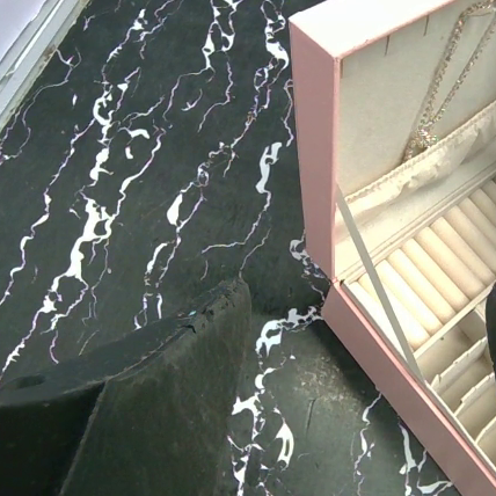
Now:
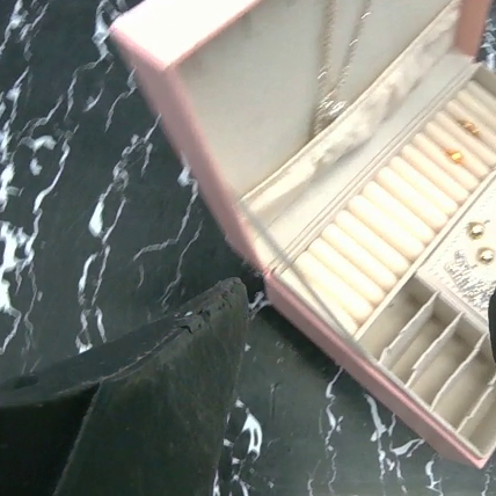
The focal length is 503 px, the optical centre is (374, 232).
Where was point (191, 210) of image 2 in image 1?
[262, 217]
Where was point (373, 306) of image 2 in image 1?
[429, 334]
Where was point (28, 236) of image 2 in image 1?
[109, 216]
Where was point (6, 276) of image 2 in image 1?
[82, 247]
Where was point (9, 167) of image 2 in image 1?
[105, 150]
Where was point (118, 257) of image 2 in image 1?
[187, 249]
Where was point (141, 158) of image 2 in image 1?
[224, 162]
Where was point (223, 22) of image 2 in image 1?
[385, 31]
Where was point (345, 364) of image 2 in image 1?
[387, 389]
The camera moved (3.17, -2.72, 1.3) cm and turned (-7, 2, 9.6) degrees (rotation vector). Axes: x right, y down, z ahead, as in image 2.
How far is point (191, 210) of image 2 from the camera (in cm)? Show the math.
In image 1: (262, 217)
Lens distortion: small
With the camera's turn undone = (262, 217) rotated by (7, -2, -9.6) degrees = (236, 176)
Shift in x = 236 - 191 = 45 px
Pixels from centre = 236 - 374 = -138 px
Depth = (focal length * move right - pixels from centre * move ahead) / shift = (503 * 3.17 - (-138) * 1.3) / 45 = (1594.51 - (-179.4)) / 45 = 1773.91 / 45 = 39.4 cm
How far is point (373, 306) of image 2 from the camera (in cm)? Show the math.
In image 1: (429, 334)
Lens distortion: small
With the camera's turn undone = (429, 334) rotated by (7, -2, -9.6) degrees = (421, 262)
Shift in x = 421 - 373 = 48 px
Pixels from centre = 421 - 374 = 47 px
Depth = (focal length * move right - pixels from centre * move ahead) / shift = (503 * 3.17 - 47 * 1.3) / 48 = (1594.51 - 61.1) / 48 = 1533.41 / 48 = 31.9 cm
